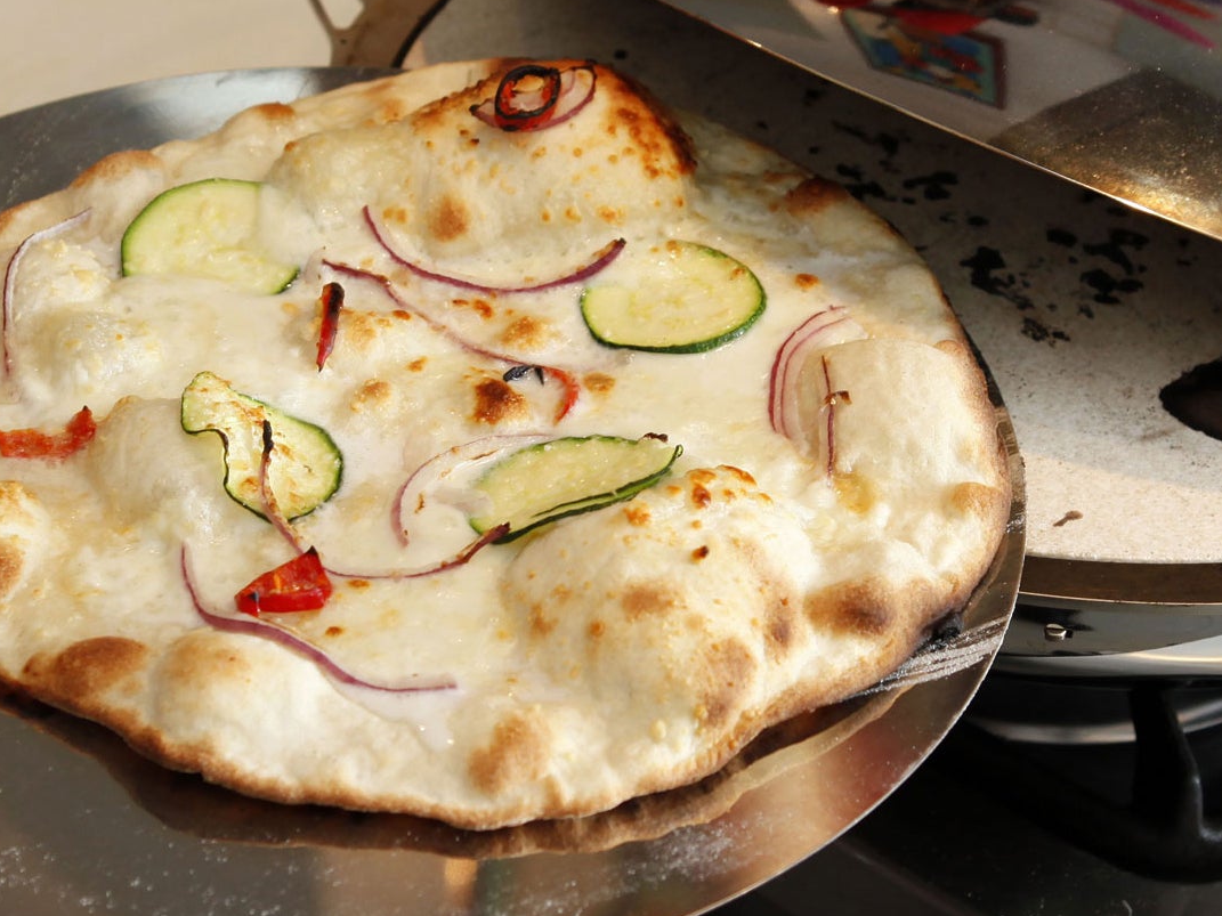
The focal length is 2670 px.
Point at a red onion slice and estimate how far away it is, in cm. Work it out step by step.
Position in the image: (298, 645)
Endpoints: (184, 588), (452, 689)
Size in the image = √((452 − 184)² + (689 − 588)²) = 286 px
Physical size ≈ 6.0 cm
Distance = focal length × physical size / size in the image = 2670 × 6.0 / 286 = 56.0 cm
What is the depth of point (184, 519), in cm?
59.2
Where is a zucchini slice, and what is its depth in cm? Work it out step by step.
Position in the image: (566, 479)
Endpoints: (470, 517), (682, 447)
Size in the image = √((682 − 470)² + (517 − 447)²) = 223 px
Physical size ≈ 5.0 cm
Distance = focal length × physical size / size in the image = 2670 × 5.0 / 223 = 59.9 cm
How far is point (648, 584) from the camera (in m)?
0.567
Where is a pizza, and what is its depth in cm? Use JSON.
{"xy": [431, 445], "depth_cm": 61.7}
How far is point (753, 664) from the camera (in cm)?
56.0
